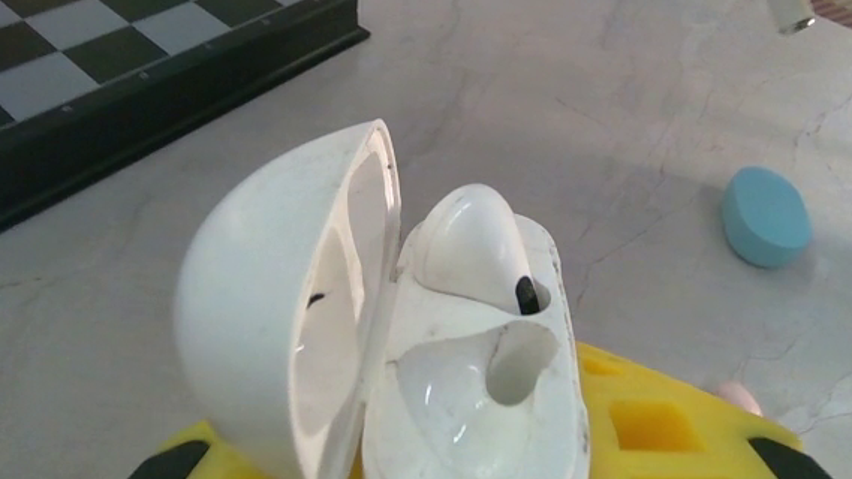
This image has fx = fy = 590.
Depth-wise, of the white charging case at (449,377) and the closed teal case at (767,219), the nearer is the white charging case.
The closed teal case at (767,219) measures 0.04 meters across.
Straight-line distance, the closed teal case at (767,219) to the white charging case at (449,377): 0.31 meters.
